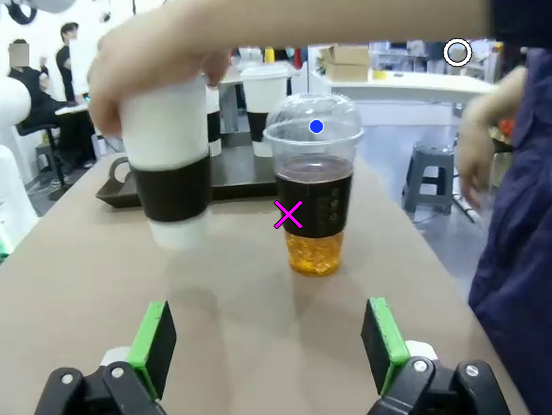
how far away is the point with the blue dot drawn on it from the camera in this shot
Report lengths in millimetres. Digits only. 274
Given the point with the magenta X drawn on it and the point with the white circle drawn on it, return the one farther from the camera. point with the white circle drawn on it
